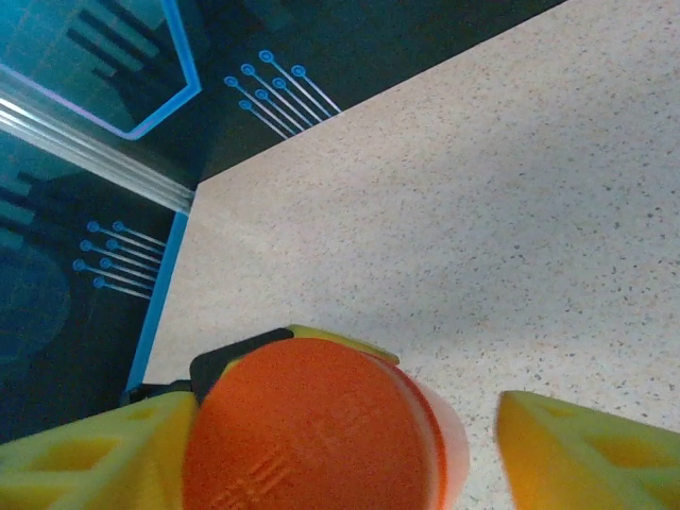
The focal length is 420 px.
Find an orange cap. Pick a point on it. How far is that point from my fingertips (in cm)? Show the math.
Where the fingertips would meet: at (347, 413), depth ≈ 9.3 cm
Orange cap: at (315, 425), depth ≈ 7.9 cm
Forward = object depth - fingertip depth = 7.9 - 9.3 = -1.4 cm
Right of the fingertips ≈ -0.6 cm
Down from the fingertips ≈ -0.3 cm
Straight-line distance = √(forward² + right² + down²) = √((-1.4)² + (-0.6)² + (-0.3)²) = 1.6 cm
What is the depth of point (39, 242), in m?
0.665
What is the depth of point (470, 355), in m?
0.338
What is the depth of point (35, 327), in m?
0.641
